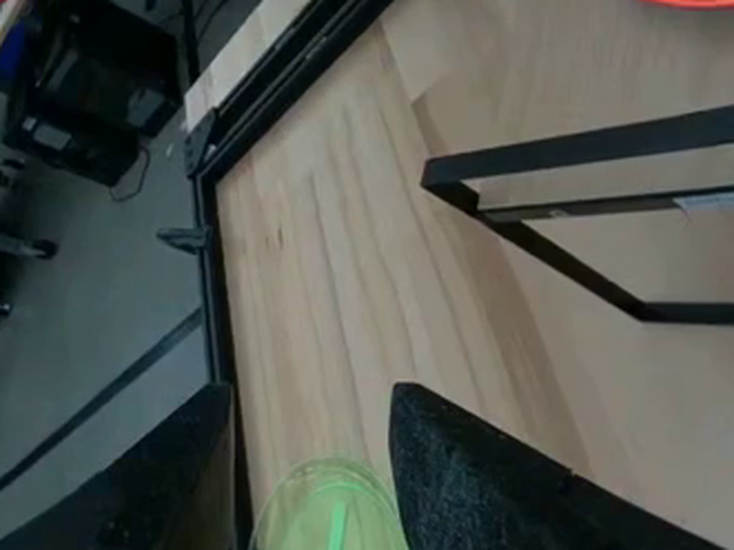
1. What's the z-distance of the spot at pixel (191, 324) from the camera?
238 cm
2. Can you tell me whether the spot at pixel (105, 333) or the spot at pixel (655, 267) is closer to the camera?
the spot at pixel (655, 267)
3. Does the spot at pixel (60, 89) lie beyond 400 cm of the camera?
no
4. Tell me the distance from the viewpoint to the spot at pixel (96, 185).
342 cm
5. What depth would a depth sensor at the camera report for the spot at pixel (105, 67)?
279 cm
6. Find the distance between the spot at pixel (260, 158) and the camera.
72 cm
7. Estimate, in the real 3D scene, the distance from the spot at pixel (60, 89) to the spot at pixel (191, 324).
122 cm
